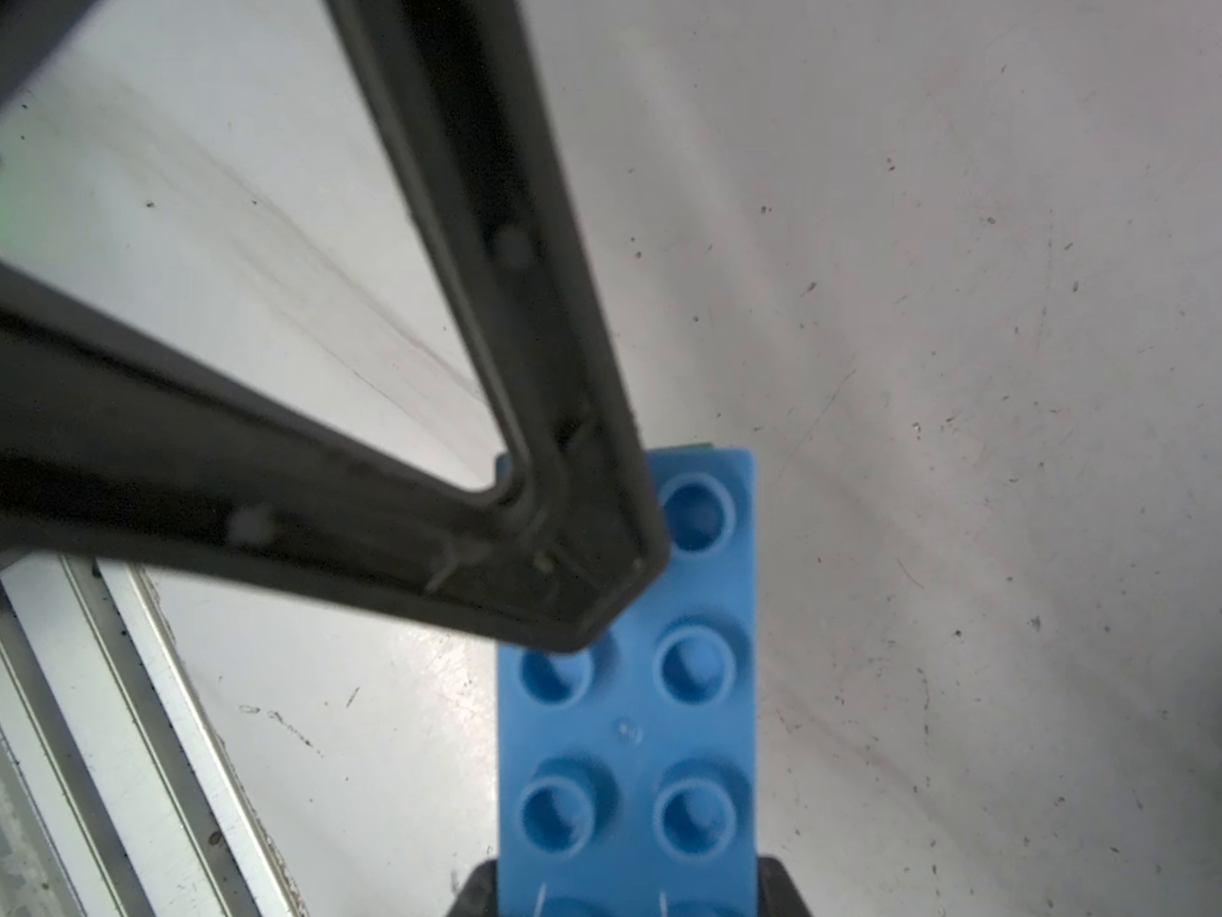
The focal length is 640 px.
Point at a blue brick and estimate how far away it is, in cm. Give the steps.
Position in the image: (626, 722)
Edge pixels: (498, 732), (755, 731)
Size in pixels = √((755 - 498)² + (732 - 731)²) = 257 px
True size ≈ 3.1 cm
Depth = focal length · true size / size in pixels = 640 · 3.1 / 257 = 7.7 cm
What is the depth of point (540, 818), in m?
0.08
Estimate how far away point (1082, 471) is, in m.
0.17
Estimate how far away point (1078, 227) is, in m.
0.17
